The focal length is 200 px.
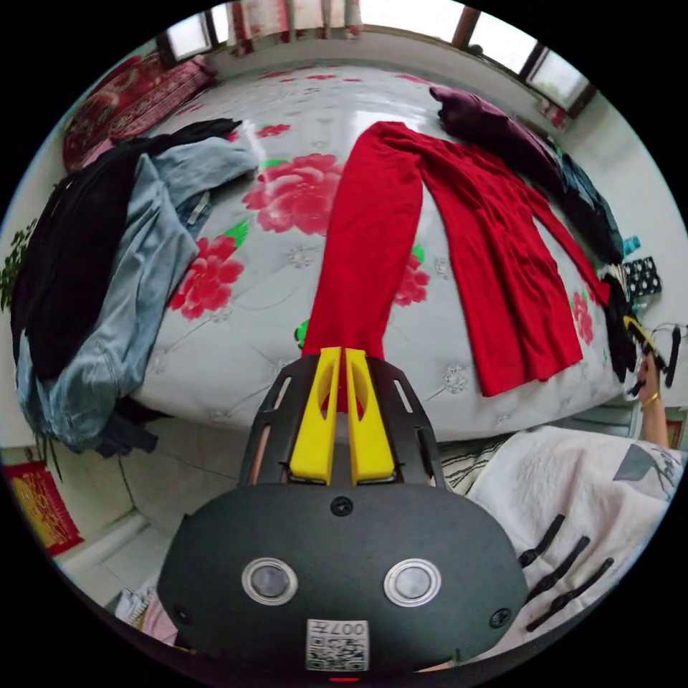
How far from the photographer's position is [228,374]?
21.7cm

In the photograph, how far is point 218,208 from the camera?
0.802 feet

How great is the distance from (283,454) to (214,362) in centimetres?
21.0

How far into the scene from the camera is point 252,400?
217mm

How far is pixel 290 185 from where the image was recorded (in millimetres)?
253

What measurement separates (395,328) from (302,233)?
0.176 m

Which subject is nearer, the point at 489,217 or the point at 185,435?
the point at 489,217

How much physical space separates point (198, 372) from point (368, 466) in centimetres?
25.2

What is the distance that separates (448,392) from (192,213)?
0.459 m

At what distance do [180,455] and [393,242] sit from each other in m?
1.538

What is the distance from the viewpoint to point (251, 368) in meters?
0.218

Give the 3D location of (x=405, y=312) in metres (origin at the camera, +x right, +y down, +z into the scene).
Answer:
(0.069, -0.045, 0.235)

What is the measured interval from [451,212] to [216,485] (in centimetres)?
156.2

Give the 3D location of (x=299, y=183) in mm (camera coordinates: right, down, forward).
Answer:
(-77, -266, 254)

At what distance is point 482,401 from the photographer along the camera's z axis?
231 millimetres

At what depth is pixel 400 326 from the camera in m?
0.232

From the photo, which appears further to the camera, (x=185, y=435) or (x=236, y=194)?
(x=185, y=435)

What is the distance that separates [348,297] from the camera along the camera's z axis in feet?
0.750

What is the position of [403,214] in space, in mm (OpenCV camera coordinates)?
(81, -198, 251)

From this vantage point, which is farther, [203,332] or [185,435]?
[185,435]

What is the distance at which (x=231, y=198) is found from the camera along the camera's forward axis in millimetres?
247
